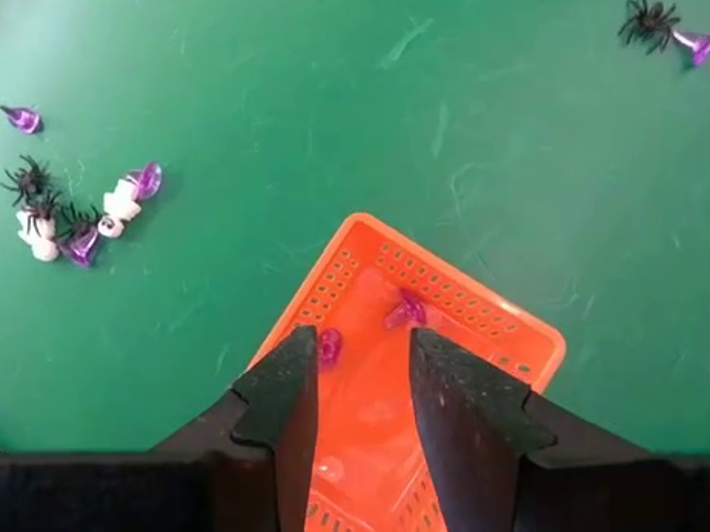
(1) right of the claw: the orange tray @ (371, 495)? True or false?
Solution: True
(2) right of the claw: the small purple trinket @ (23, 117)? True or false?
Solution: False
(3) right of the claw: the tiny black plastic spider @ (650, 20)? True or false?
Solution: True
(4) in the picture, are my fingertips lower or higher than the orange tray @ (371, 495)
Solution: In the picture, the fingertips appear higher than the orange tray @ (371, 495).
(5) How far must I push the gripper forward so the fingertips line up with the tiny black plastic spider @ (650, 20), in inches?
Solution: About 8.4 in along the axis.
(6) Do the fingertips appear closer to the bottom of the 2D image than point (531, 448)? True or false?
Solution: False.
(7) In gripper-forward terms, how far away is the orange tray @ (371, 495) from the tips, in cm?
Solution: Looks like 11.4 cm.
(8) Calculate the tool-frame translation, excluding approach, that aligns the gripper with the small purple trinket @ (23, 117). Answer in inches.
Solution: Move the gripper 8.0 in to the left and 1.3 in up.
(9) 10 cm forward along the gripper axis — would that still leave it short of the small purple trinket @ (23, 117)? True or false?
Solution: True
